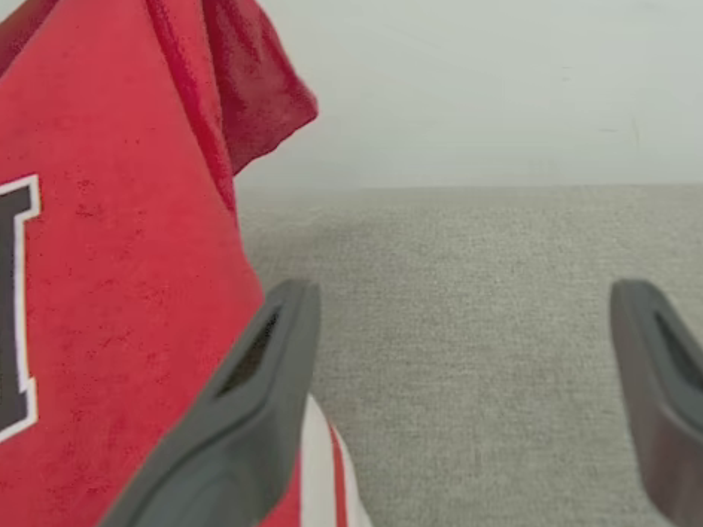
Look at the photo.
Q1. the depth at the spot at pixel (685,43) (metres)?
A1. roughly 0.535 metres

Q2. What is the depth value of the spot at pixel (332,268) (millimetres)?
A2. roughly 349 millimetres

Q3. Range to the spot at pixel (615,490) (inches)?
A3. roughly 8.7 inches

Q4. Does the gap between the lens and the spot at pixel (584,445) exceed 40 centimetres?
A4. no

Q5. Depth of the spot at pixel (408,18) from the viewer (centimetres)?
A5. roughly 55.7 centimetres

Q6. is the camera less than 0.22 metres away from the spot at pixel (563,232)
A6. no

